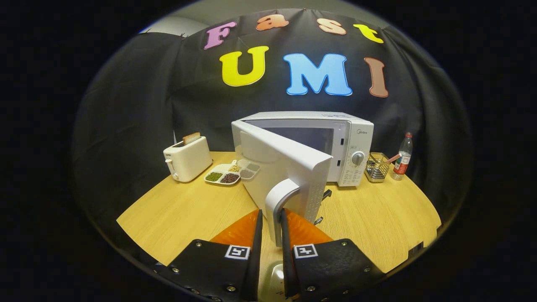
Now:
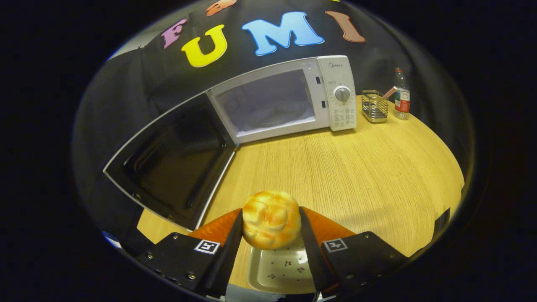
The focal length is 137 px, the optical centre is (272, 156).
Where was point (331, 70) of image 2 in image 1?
[357, 136]
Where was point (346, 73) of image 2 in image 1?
[367, 140]
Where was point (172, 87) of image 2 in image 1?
[196, 96]
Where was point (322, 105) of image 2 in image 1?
[337, 163]
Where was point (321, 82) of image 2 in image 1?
[344, 144]
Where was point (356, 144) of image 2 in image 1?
[355, 199]
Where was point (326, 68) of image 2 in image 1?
[354, 133]
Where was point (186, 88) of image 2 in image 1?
[209, 102]
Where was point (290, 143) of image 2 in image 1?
hidden
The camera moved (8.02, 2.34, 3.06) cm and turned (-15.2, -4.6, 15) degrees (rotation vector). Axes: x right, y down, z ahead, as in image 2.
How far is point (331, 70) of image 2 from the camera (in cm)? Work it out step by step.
Same point in image 1: (357, 136)
Lens distortion: too large to triangulate
Depth by eye ≈ 22.3 cm
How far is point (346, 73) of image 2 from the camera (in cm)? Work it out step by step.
Same point in image 1: (367, 140)
Lens distortion: too large to triangulate
Depth by eye ≈ 22.2 cm
